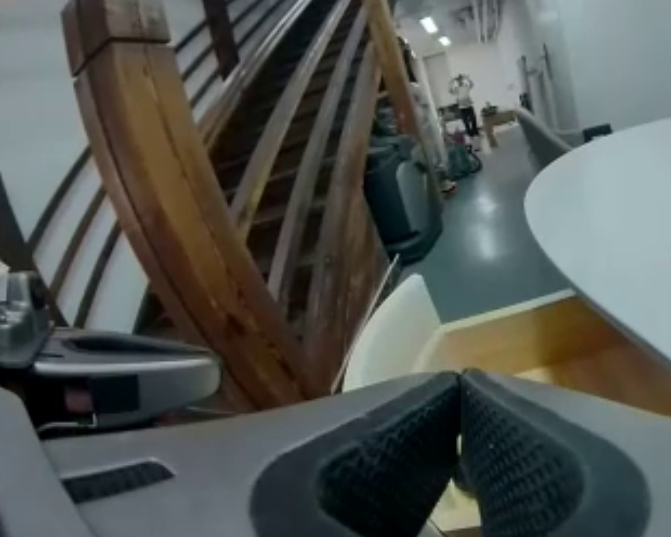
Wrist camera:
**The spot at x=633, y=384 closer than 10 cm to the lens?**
Nope

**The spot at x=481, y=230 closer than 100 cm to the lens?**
Nope

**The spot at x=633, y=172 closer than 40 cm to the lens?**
Yep

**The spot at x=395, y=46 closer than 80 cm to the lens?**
Nope

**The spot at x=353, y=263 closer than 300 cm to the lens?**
Yep

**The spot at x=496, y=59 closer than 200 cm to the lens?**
Nope

